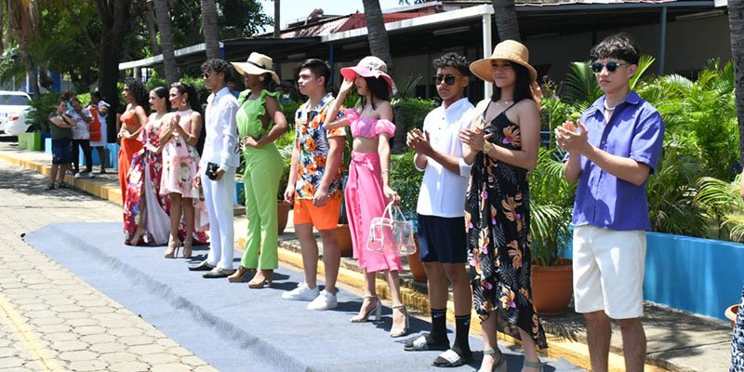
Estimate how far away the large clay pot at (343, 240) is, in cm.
1003.9
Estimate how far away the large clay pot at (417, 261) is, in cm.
839.8
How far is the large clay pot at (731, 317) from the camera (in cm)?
448.6
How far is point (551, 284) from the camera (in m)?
7.000
